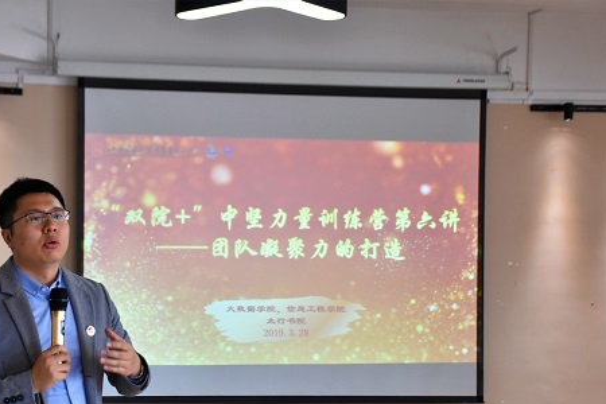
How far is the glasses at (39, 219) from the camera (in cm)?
333.0
